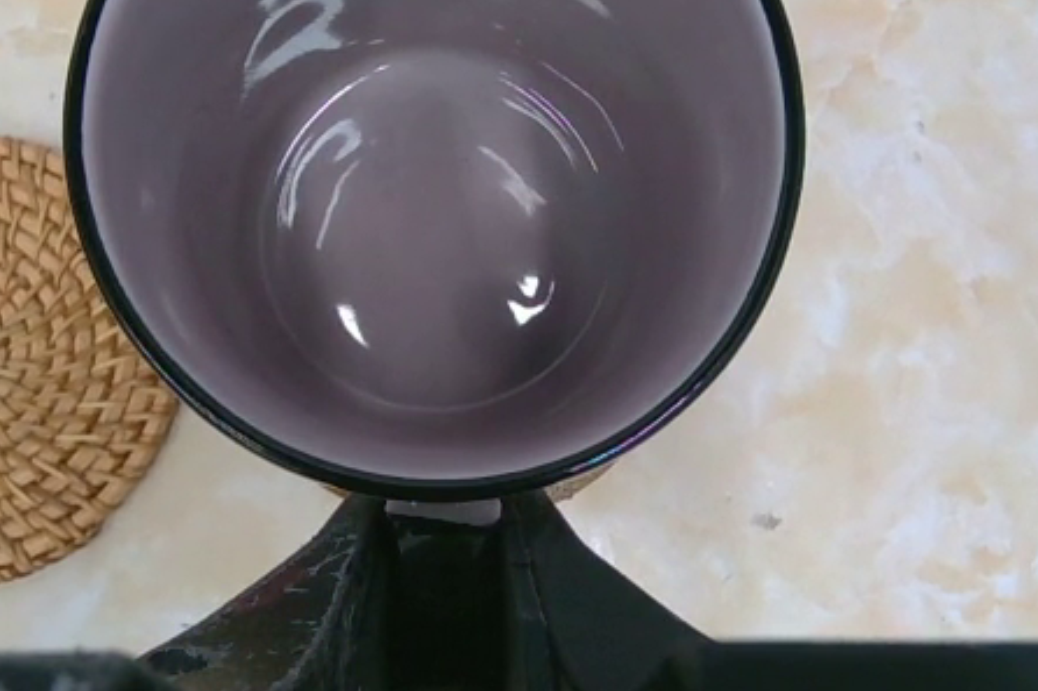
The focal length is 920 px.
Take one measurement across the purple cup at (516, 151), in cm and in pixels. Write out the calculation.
Actual size ≈ 8.4 cm
Edge pixels: (66, 151), (801, 151)
Apparent size = 801 − 66 = 735 px
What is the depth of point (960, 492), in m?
0.228
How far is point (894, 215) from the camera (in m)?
0.239
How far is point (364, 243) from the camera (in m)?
0.149
